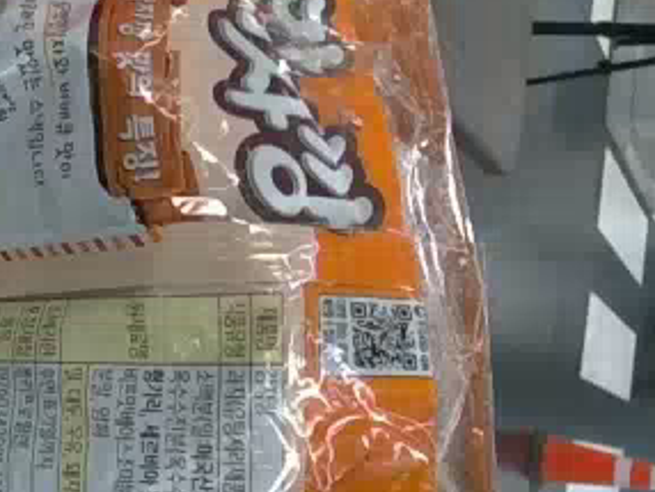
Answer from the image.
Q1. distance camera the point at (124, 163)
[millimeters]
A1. Approximately 144 mm

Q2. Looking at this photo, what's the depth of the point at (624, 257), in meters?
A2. Approximately 5.600 m

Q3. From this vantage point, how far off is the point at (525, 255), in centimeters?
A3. Approximately 411.2 cm

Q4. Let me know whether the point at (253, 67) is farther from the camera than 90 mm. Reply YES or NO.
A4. YES

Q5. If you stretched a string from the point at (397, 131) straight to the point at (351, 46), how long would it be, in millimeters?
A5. Approximately 18 mm

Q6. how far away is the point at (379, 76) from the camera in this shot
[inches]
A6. Approximately 6.7 in

